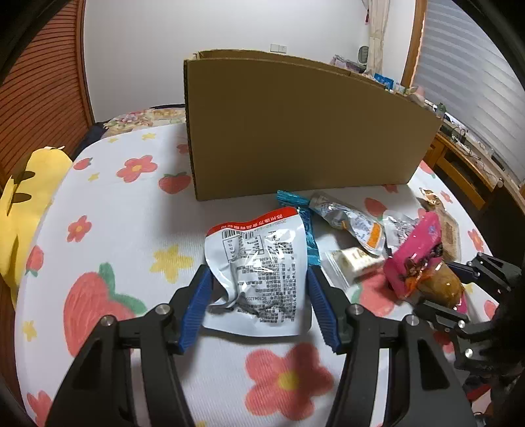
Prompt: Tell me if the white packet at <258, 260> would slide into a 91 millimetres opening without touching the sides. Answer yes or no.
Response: Yes

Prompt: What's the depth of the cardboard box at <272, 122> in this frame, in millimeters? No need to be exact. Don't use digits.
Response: One hundred thirty-five millimetres

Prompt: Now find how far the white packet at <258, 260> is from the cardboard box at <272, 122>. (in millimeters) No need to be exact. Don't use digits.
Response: Ninety-seven millimetres

